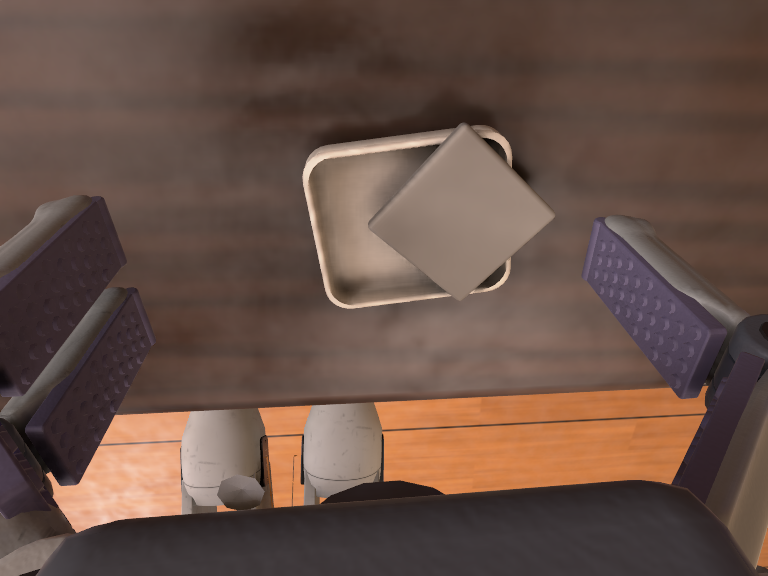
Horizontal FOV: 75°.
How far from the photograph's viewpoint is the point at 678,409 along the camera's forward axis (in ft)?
4.467

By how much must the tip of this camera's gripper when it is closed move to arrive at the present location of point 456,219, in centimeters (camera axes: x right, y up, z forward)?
(3.2, 1.7, 4.8)

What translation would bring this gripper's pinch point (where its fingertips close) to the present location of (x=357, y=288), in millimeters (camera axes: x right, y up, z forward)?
(-6, -8, 79)

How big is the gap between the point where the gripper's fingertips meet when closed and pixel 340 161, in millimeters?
68

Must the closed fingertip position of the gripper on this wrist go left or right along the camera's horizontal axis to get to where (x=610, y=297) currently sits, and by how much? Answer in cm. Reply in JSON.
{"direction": "right", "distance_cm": 6.2}

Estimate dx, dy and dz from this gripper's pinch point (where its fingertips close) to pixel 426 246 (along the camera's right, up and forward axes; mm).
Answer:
(21, 8, 53)

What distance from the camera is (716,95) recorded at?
0.183m

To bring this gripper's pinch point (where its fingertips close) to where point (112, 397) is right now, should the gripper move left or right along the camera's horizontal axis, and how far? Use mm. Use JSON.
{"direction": "left", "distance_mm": 59}

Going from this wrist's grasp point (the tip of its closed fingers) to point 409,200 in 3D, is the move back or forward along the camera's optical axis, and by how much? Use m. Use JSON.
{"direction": "forward", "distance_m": 0.043}

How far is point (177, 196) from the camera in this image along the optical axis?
0.631 ft

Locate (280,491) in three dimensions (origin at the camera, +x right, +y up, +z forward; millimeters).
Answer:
(-303, -595, 1453)

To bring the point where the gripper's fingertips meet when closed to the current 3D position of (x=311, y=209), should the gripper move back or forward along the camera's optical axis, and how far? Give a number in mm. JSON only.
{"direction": "forward", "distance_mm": 49}

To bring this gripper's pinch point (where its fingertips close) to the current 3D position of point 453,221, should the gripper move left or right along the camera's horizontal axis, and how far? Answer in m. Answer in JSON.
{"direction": "right", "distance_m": 0.031}

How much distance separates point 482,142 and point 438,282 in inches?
2.16

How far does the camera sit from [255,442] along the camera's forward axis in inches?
25.07

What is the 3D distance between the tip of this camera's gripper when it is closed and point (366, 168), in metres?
0.067

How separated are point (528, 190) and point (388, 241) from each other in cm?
5.3

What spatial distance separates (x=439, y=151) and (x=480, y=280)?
0.176 feet

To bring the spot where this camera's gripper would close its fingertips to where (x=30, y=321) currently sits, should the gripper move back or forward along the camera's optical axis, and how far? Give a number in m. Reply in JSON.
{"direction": "back", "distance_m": 0.042}

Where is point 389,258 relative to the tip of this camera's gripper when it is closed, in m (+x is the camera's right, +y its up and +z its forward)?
(0.008, 0.005, 0.075)
